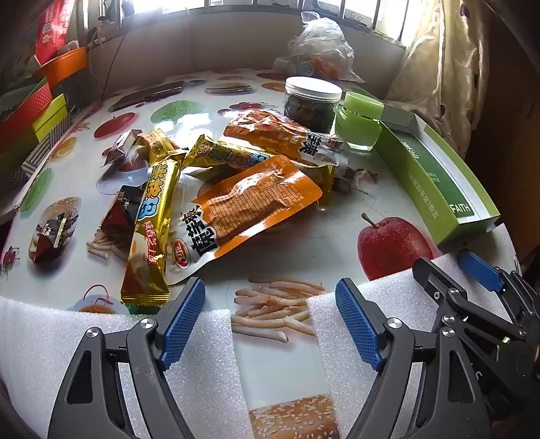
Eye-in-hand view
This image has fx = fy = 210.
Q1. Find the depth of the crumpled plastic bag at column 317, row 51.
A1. about 14.8 inches

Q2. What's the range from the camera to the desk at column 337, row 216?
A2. about 6.4 inches

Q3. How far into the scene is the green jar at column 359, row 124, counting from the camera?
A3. about 7.7 inches

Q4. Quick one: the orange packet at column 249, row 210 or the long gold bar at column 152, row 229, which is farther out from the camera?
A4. the orange packet

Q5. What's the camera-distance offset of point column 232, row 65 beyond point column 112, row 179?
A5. about 11.9 inches

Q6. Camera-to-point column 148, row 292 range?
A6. about 4.1 inches

